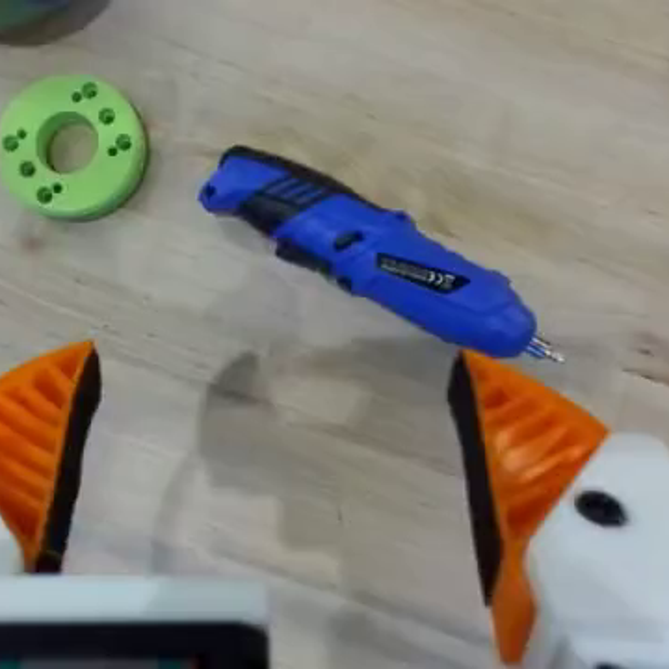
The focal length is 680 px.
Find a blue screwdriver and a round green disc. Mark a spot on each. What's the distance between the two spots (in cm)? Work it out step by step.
Blue screwdriver: at (352, 240), depth: about 37.8 cm
Round green disc: at (64, 101), depth: about 40.9 cm
Offset in the image plane: about 19.1 cm
Depth offset = 40.9 - 37.8 = 3.1 cm
Straight-line distance = sqrt(offset in the image plane^2 + depth offset^2) = sqrt(19.1^2 + 3.1^2) = 19.3 cm
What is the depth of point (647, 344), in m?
0.41
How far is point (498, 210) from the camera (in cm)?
41.4
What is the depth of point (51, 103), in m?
0.41
